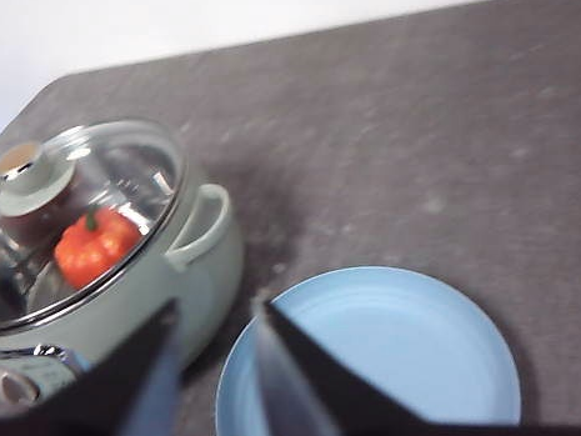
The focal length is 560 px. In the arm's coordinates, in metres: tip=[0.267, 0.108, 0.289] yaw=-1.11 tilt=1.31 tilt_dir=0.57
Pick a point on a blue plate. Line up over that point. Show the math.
Blue plate: pixel (399, 326)
Where the gripper would land: below the picture
Error right in the picture: about 0.046 m
Error up in the picture: about 0.186 m
Picture right, in the arm's axes = (cos(yaw), sin(yaw)) = (cos(-1.11), sin(-1.11)) = (0.445, -0.896)
Picture up, in the arm's axes = (-sin(yaw), cos(yaw)) = (0.896, 0.445)
Move = error right * picture right + error up * picture up = 0.046 * (0.445, -0.896) + 0.186 * (0.896, 0.445) = (0.187, 0.042) m
Target = tip + move = (0.267, 0.108) + (0.187, 0.042) = (0.454, 0.150) m
Distance to move = sqrt(0.187^2 + 0.042^2) = 0.192 m
Lined up already (within 0.02 m)? 0.192 >= 0.02, so no
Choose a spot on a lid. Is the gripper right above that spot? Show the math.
Lid: pixel (110, 174)
Where the gripper would land: below the picture
Error right in the picture: about -0.166 m
Error up in the picture: about 0.348 m
Picture right, in the arm's axes = (cos(yaw), sin(yaw)) = (cos(-1.11), sin(-1.11)) = (0.445, -0.896)
Picture up, in the arm's axes = (-sin(yaw), cos(yaw)) = (0.896, 0.445)
Move = error right * picture right + error up * picture up = -0.166 * (0.445, -0.896) + 0.348 * (0.896, 0.445) = (0.238, 0.304) m
Target = tip + move = (0.267, 0.108) + (0.238, 0.304) = (0.505, 0.412) m
Distance to move = sqrt(0.238^2 + 0.304^2) = 0.386 m
Lined up (within 0.02 m)? 0.386 >= 0.02, so no
